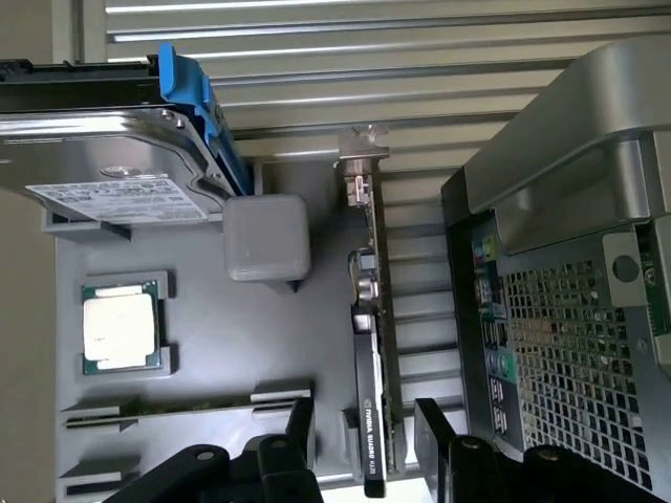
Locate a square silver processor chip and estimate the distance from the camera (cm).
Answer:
(122, 326), 25.1 cm

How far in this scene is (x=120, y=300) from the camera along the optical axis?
0.254 m

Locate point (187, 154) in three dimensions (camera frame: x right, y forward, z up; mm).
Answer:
(-57, 159, 39)

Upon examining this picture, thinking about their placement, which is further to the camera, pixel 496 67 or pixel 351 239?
pixel 496 67

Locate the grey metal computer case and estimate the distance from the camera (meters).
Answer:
(566, 314), 0.177 meters

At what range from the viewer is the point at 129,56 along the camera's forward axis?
29.5 cm

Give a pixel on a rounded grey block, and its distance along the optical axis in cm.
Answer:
(267, 238), 13.6 cm

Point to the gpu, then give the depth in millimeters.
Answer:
(369, 357), 194 millimeters

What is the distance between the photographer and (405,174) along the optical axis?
29.3 cm

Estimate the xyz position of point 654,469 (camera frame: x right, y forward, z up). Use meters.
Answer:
(0.105, 0.134, -0.070)

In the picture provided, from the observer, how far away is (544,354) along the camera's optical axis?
197mm

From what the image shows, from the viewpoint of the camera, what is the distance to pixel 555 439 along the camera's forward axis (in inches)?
7.54

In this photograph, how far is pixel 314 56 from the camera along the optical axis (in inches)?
11.93

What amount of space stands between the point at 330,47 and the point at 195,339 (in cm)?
23.0

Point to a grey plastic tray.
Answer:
(210, 305)

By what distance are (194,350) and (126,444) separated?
0.070 metres

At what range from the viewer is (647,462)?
13.7 cm

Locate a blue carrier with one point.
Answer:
(186,82)

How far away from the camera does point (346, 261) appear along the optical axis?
0.279 metres

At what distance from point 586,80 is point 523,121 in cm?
3.9

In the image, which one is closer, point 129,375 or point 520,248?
point 520,248

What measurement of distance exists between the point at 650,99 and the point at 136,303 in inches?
10.46
